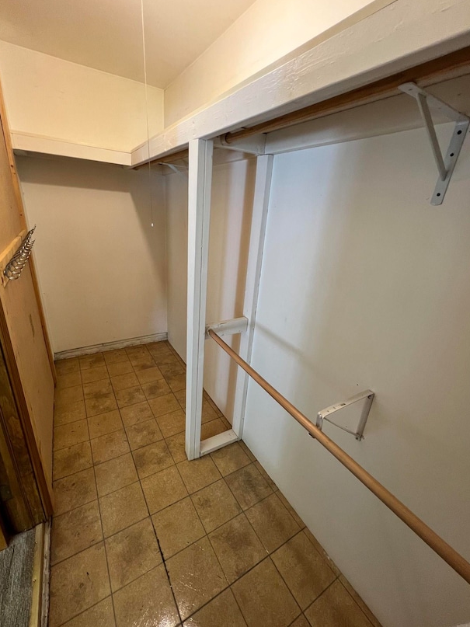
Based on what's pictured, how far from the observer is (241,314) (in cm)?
168

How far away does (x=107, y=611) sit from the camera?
1.07 metres

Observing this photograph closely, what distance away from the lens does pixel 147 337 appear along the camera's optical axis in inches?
121

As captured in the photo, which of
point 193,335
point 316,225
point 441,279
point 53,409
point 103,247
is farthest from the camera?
point 103,247

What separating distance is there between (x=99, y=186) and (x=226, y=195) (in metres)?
1.38

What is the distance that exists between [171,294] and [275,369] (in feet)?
5.78

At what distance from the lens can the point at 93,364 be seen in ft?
8.52

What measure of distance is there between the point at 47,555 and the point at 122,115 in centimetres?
295

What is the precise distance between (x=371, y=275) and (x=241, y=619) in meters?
1.49

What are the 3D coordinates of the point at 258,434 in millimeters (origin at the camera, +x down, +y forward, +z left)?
(803, 1737, -153)

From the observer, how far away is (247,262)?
153 centimetres

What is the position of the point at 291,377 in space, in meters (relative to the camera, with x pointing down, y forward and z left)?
(0.33, 1.37, -0.30)

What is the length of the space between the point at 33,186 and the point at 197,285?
1877 millimetres

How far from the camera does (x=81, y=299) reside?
2.55 meters

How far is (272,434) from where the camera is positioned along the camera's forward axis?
5.24ft

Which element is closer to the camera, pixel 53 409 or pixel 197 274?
pixel 197 274

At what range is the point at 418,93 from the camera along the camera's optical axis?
588 millimetres

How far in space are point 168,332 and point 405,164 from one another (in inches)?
109

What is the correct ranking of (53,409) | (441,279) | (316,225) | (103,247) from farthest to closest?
(103,247) → (53,409) → (316,225) → (441,279)

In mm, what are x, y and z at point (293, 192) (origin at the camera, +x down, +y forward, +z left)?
(-568, 1191, -271)

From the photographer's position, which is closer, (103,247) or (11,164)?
(11,164)

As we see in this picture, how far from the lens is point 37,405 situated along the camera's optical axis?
141 cm
